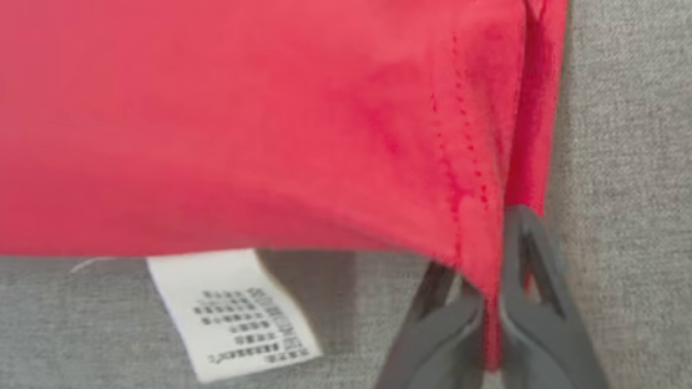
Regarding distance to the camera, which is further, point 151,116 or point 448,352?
point 151,116

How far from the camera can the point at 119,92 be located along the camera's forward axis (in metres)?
0.182

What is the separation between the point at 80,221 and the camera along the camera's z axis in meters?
0.169

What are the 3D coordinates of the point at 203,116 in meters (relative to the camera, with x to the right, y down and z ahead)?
(-0.034, -0.019, 0.165)

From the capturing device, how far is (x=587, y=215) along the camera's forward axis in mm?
118

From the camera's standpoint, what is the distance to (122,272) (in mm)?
166

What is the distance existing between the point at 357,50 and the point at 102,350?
0.093m

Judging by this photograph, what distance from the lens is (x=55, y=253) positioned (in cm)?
18.1

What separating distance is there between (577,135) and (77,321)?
127 mm

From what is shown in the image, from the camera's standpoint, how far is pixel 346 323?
5.37 inches

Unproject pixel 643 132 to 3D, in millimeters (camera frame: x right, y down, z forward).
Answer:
(61, -13, 117)

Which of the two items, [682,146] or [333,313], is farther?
[333,313]

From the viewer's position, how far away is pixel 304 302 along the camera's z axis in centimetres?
14.2

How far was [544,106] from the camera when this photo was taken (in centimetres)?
12.6

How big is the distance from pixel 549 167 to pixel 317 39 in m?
0.067

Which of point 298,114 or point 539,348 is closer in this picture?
point 539,348

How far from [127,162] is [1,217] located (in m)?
0.043

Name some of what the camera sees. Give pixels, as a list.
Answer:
- label (235, 312)
